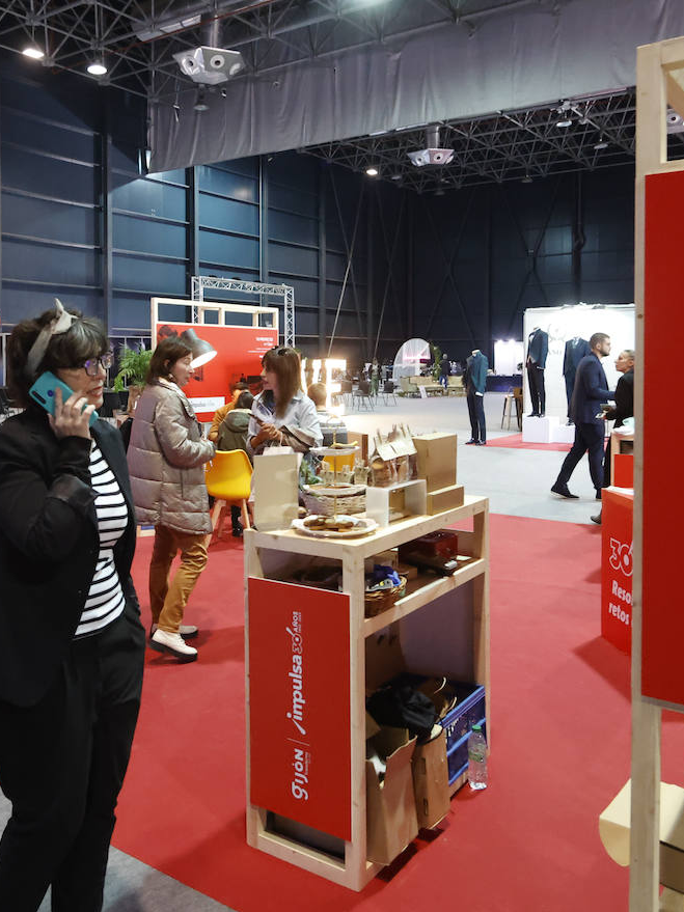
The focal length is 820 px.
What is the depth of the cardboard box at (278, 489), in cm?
234.0
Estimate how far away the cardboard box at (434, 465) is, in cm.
256.3
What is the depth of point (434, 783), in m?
2.268
